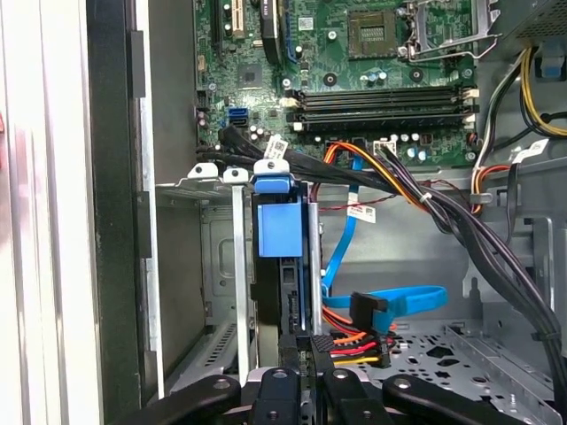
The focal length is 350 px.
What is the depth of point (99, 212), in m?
0.162
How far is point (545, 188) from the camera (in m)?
0.222
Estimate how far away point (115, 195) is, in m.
0.162
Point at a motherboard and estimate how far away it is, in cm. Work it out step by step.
Pixel: (315, 73)
Edges: (198, 83), (474, 83)
Span in pixels = 474 − 198 = 276 px
Actual span ≈ 24.5 cm
Distance from the camera = focal length × actual span ÷ span in pixels = 350 × 24.5 ÷ 276 = 31.1 cm
